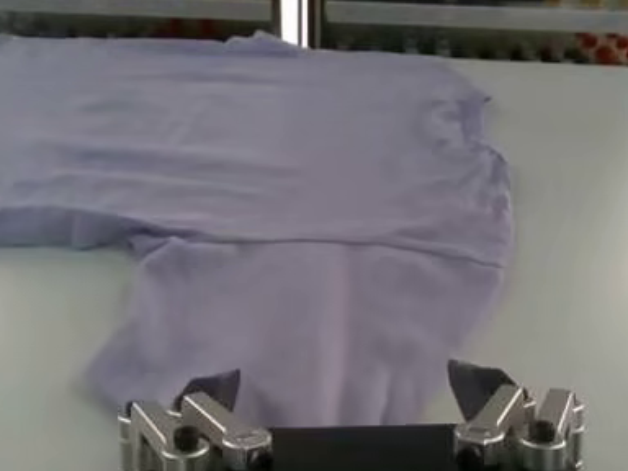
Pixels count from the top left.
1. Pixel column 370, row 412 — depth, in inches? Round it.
approximately 9in
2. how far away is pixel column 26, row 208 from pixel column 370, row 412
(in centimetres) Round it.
approximately 24cm
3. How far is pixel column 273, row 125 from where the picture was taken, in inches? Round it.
approximately 18in
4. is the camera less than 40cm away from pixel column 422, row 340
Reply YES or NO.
YES
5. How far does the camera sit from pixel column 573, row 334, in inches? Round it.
approximately 11in
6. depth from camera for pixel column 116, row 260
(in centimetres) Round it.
approximately 32cm
